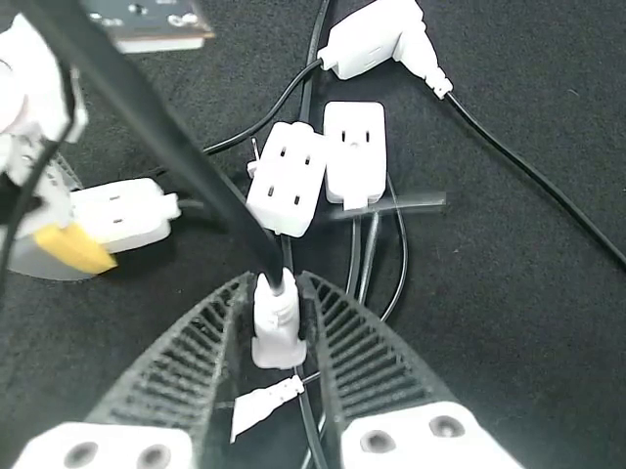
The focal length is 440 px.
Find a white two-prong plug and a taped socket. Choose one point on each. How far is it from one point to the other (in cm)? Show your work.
White two-prong plug: pixel (276, 326), depth ≈ 11.9 cm
Taped socket: pixel (353, 151), depth ≈ 21.2 cm
Difference in the image plane ≈ 7.0 cm
Depth difference = 21.2 − 11.9 = 9.3 cm
Straight-line distance = √(difference in the image plane² + depth difference²) = √(7.0² + 9.3²) = 11.6 cm
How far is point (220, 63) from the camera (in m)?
0.253
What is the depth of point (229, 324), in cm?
10.7
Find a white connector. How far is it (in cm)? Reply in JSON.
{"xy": [376, 37], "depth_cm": 23.0}
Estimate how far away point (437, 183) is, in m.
0.231
